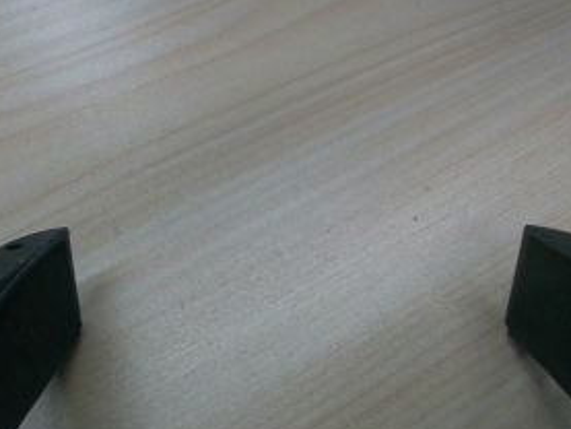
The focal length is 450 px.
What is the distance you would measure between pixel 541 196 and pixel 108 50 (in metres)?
0.159

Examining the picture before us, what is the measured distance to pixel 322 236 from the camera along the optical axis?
135mm

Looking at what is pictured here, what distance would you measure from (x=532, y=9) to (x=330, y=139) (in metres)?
0.108

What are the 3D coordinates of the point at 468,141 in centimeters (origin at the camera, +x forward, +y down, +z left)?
(15.4, -2.5, -6.1)

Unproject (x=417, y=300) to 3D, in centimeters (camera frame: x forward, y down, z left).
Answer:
(12.8, 2.4, -3.7)

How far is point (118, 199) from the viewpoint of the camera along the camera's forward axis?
0.447 ft

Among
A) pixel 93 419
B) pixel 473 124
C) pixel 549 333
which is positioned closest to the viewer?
pixel 549 333

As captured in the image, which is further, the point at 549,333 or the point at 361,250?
the point at 361,250

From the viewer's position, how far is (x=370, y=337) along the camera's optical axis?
0.123m

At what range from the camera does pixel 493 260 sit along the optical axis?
0.442 ft

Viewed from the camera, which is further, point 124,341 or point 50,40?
point 50,40

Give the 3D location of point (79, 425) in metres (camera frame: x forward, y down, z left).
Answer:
(0.108, 0.053, 0.051)

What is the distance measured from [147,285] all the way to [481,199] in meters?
0.105

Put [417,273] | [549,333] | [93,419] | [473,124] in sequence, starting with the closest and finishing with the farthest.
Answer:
[549,333] → [93,419] → [417,273] → [473,124]

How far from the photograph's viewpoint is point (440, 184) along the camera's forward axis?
0.145m

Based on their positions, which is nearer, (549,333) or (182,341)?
(549,333)

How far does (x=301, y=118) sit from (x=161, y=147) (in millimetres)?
48

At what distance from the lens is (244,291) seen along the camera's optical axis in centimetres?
12.6

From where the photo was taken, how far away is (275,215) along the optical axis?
0.137 meters

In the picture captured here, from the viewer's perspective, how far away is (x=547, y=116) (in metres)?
0.160

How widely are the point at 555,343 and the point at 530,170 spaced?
7.9cm

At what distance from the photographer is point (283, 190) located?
14.1 cm

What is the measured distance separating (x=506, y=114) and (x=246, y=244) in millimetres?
102
